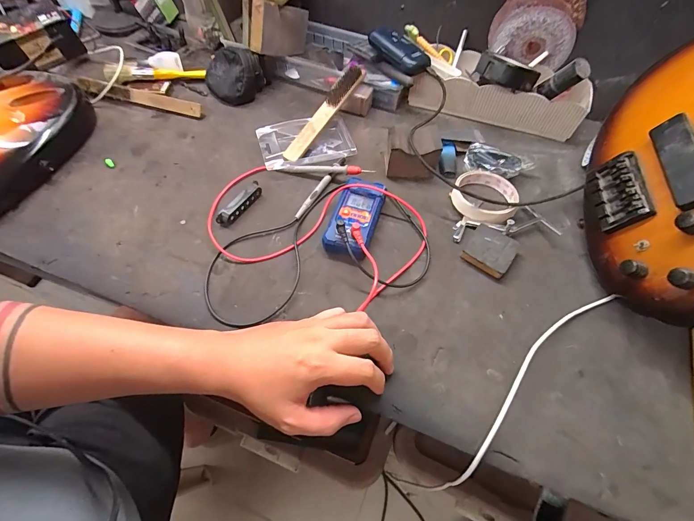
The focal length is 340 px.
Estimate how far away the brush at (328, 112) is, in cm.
53.6
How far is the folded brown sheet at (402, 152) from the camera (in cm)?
49.6
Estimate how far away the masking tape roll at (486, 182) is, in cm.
47.5
